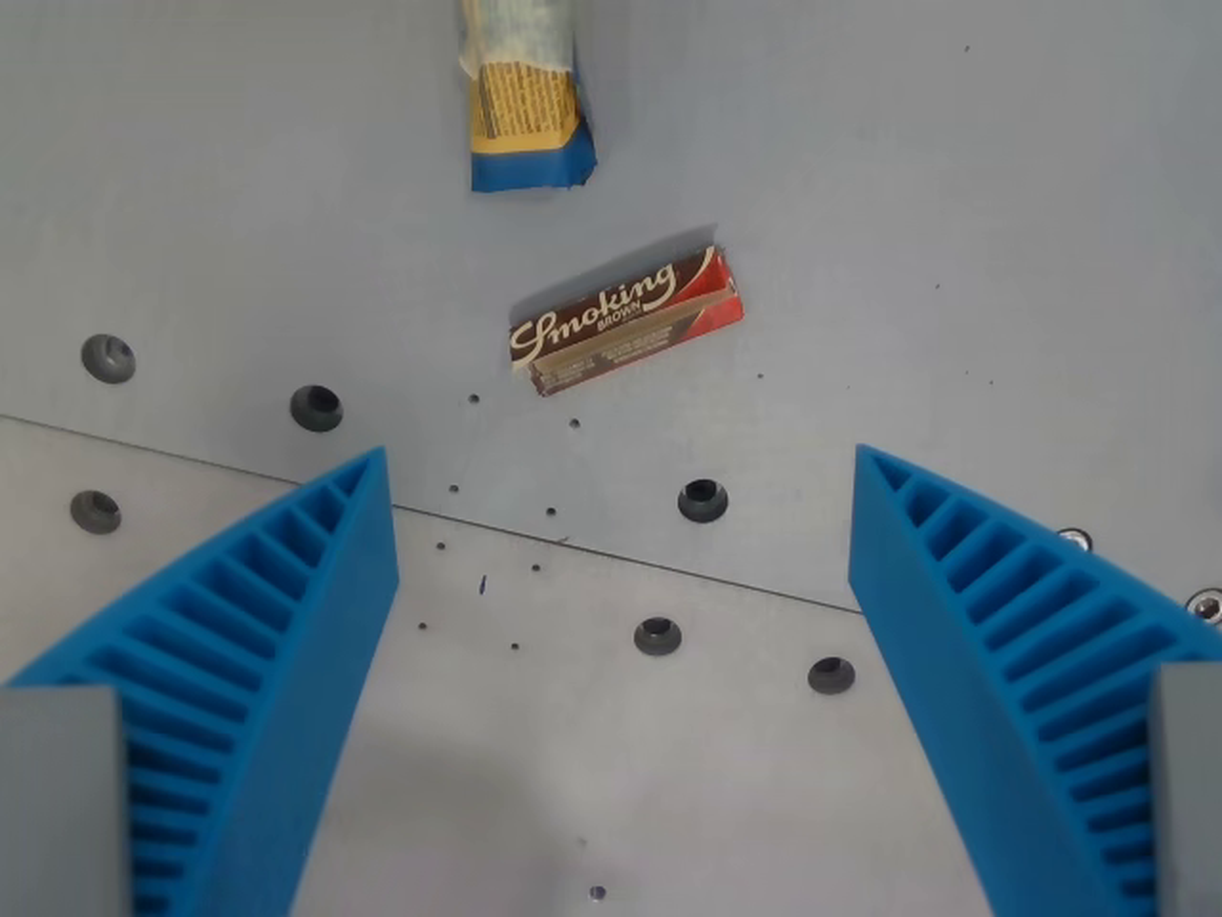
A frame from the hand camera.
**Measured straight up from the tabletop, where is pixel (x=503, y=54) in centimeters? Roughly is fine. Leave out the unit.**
3

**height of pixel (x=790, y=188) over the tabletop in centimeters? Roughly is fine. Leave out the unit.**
0

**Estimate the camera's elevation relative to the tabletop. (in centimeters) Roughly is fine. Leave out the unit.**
37

